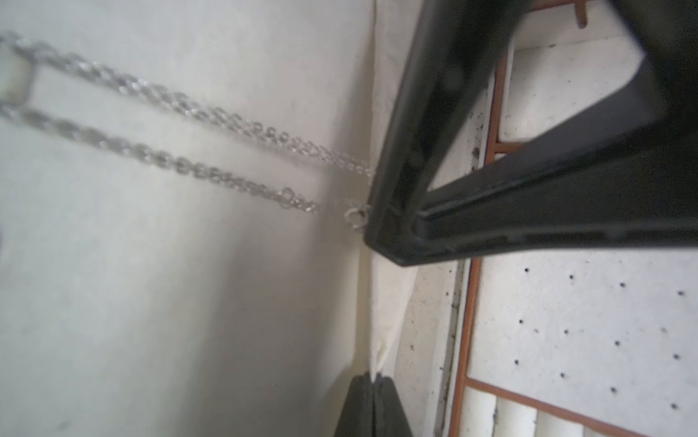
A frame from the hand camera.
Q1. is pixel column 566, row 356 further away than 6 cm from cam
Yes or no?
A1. yes

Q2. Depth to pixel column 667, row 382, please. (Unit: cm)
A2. That's 8.0 cm.

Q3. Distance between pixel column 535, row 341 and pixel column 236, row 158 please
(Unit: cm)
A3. About 11.5 cm.

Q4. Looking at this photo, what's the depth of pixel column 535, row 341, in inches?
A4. 3.8 in or so.

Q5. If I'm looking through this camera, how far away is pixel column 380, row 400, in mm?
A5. It's 77 mm away.

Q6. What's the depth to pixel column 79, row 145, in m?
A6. It's roughly 0.047 m from the lens.

